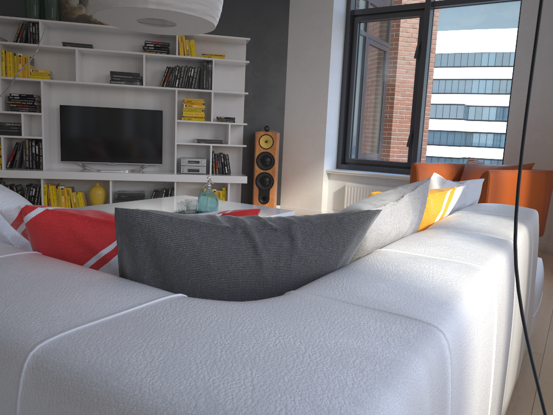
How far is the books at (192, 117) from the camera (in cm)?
556.9
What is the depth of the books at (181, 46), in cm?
537.6
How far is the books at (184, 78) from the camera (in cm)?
546.0
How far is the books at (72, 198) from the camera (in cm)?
531.6
